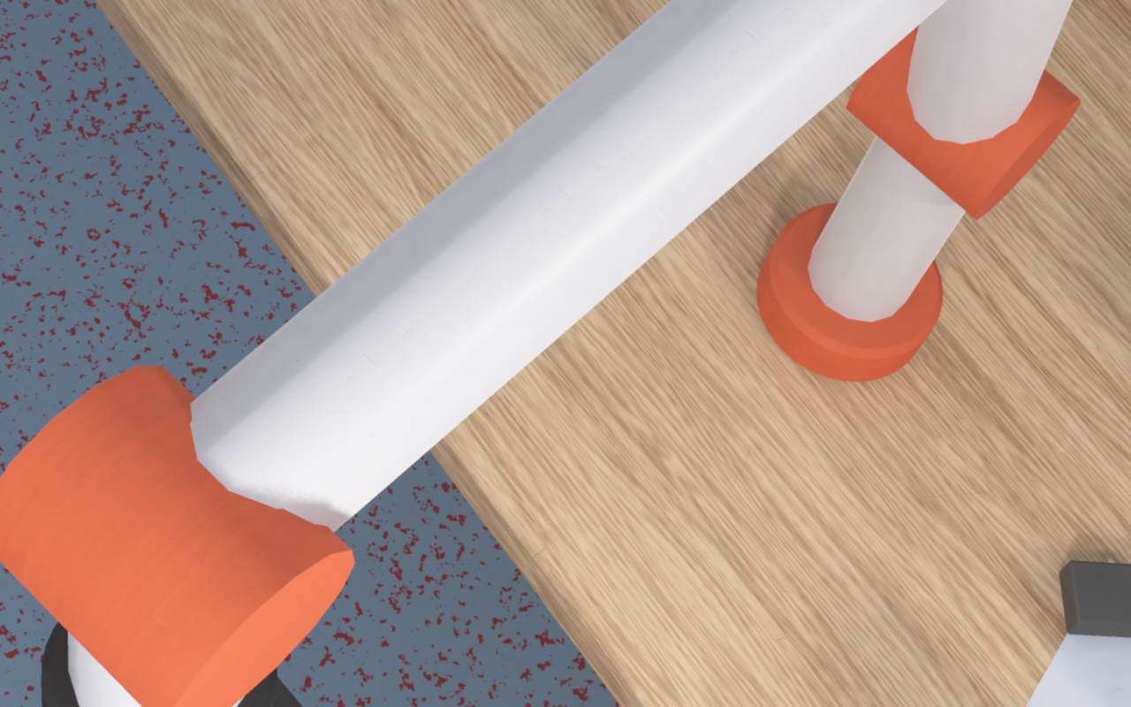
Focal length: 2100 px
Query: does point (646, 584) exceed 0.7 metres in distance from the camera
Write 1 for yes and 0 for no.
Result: 1
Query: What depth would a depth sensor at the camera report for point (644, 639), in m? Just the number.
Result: 1.054
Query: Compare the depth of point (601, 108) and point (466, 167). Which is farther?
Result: point (466, 167)
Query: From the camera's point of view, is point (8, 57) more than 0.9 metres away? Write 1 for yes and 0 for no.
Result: 1
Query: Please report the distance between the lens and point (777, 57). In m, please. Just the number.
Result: 0.635
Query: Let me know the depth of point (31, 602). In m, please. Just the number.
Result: 1.668
